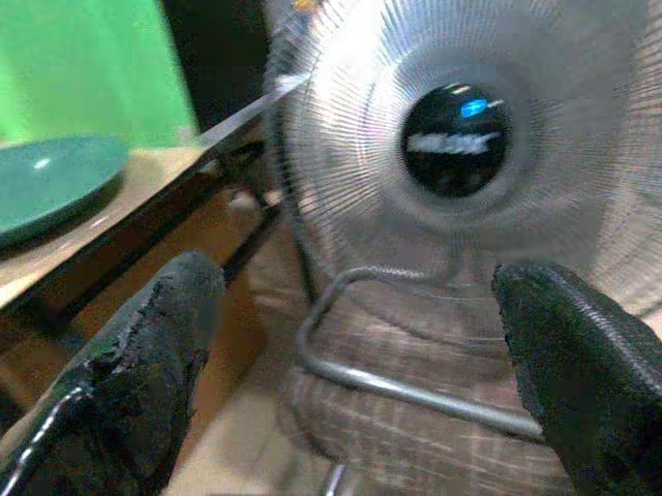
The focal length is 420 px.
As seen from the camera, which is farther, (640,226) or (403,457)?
(403,457)

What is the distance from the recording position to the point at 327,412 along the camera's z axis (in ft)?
1.496

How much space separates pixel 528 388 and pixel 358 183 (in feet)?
0.937

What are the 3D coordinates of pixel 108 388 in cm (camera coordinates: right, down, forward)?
(-3.3, 2.1, 6.1)

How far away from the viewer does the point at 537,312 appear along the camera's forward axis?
81 millimetres

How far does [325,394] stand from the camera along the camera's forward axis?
0.469 meters

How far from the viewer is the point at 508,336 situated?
0.094 meters

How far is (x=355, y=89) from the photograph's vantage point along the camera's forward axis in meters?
0.332

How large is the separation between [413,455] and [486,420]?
0.270ft

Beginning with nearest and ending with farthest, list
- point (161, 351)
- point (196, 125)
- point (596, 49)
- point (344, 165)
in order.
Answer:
1. point (161, 351)
2. point (596, 49)
3. point (344, 165)
4. point (196, 125)

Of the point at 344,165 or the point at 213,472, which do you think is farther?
the point at 213,472

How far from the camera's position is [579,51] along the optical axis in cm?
25.7

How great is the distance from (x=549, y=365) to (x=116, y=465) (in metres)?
0.074

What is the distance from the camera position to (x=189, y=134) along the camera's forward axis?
19.24 inches

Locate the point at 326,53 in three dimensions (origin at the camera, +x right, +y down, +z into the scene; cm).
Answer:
(-0.4, -15.2, 33.3)

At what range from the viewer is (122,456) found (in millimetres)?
62

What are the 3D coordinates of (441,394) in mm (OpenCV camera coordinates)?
(113, 155, 432)

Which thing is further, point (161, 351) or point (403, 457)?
point (403, 457)

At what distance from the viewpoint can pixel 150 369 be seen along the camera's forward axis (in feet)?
0.221

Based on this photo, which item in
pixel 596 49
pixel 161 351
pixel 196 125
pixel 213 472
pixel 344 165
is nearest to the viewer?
pixel 161 351

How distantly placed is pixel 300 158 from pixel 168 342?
322mm

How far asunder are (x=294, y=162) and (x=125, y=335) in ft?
1.092
